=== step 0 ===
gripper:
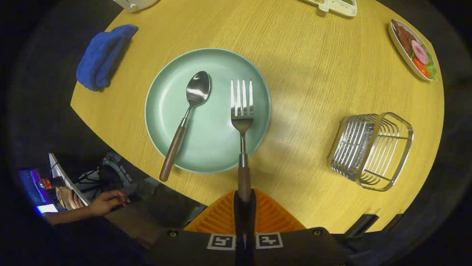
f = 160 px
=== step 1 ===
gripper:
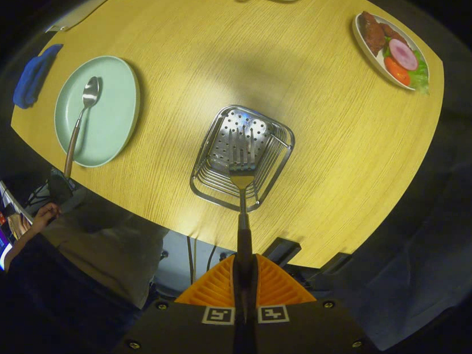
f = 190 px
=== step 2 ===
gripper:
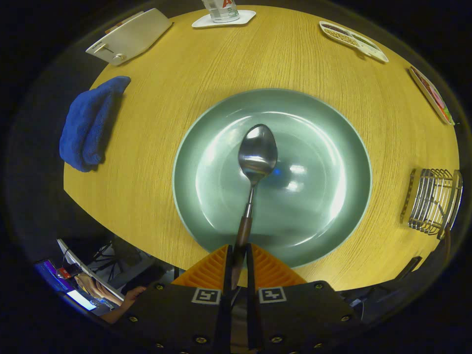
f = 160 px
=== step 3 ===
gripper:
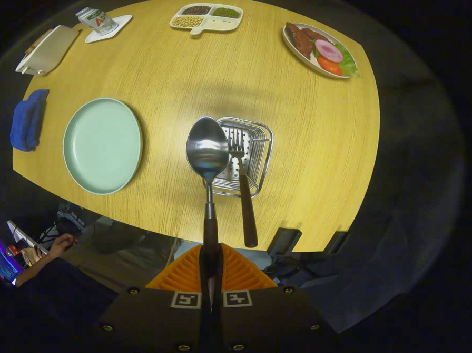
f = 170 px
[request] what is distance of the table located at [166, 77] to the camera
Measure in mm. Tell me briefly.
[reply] Around 257 millimeters.
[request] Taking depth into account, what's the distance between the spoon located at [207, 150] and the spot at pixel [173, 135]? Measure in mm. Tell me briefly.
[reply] It's about 171 millimeters.
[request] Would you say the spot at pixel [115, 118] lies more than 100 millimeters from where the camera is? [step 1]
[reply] Yes
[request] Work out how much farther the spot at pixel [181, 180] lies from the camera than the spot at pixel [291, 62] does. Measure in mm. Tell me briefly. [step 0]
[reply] That's about 49 millimeters.
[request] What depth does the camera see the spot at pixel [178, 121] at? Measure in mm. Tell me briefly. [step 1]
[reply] I'd estimate 251 millimeters.
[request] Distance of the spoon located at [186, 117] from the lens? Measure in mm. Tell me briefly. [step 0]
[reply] Its depth is about 242 millimeters.
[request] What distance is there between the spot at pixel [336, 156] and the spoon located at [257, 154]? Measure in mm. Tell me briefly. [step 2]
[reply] About 90 millimeters apart.
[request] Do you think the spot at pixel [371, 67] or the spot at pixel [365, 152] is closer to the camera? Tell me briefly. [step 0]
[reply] Closer: the spot at pixel [365, 152]
